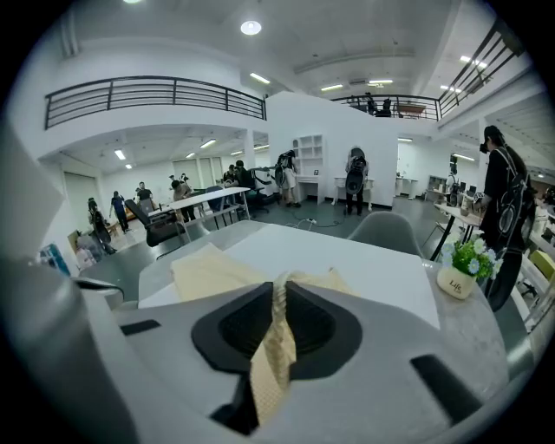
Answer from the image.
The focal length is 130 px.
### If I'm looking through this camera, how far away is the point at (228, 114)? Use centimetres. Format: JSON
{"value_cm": 313.1}

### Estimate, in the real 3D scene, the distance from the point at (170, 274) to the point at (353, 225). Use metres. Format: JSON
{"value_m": 2.635}

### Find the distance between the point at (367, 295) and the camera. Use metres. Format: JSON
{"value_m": 0.279}

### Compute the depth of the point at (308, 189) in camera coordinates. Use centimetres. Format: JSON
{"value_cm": 420.7}

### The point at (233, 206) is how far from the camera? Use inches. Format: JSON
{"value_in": 89.3}

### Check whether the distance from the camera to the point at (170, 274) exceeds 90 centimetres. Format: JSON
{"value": false}

